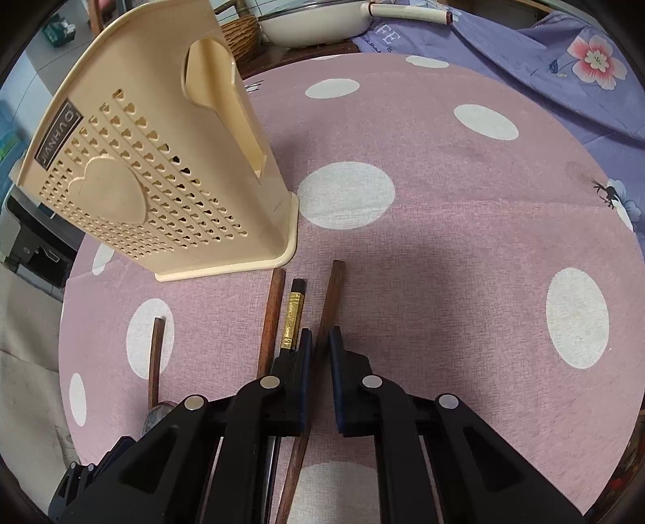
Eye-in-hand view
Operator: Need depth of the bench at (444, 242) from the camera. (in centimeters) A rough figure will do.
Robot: 14 cm
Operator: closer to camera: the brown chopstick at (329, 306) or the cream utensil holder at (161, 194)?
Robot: the cream utensil holder
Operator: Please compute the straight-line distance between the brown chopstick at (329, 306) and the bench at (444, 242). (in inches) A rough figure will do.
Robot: 3 in
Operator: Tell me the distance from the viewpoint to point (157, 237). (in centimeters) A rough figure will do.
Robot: 12 cm
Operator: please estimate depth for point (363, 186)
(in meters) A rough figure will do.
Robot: 0.17 m
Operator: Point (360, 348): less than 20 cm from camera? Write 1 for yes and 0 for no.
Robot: 1
